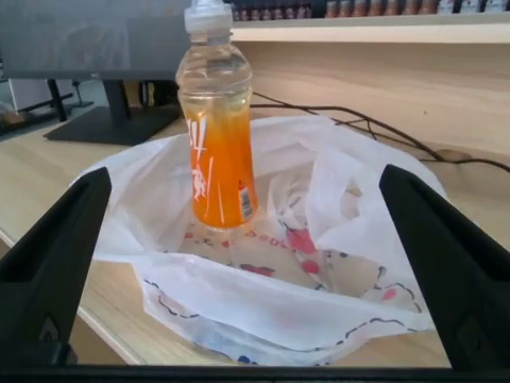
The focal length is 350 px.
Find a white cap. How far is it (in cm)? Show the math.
Pixel: (208, 18)
Edge pixels: (185, 17), (231, 17)
Size in the image = 231 - 185 = 46 px
Actual size ~ 3.7 cm
Distance from the camera = focal length * actual size / size in the image = 350 * 3.7 / 46 = 28.2 cm
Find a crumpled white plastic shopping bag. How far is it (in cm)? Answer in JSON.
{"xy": [340, 309], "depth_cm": 22.9}
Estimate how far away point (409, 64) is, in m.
0.492
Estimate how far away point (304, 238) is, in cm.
34.9
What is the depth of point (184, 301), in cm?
26.4
